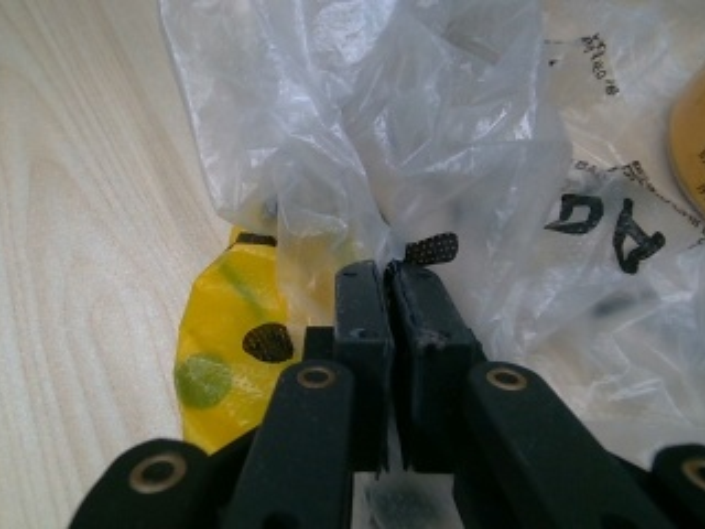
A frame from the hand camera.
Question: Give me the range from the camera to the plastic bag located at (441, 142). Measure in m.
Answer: 0.095

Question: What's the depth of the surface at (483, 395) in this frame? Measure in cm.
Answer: 6.3

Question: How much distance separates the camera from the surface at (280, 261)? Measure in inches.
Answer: 3.8

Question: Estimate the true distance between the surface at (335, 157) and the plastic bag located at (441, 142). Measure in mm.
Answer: 21

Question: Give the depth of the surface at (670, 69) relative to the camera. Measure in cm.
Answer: 13.4

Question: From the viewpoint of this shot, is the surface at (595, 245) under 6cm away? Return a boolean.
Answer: false

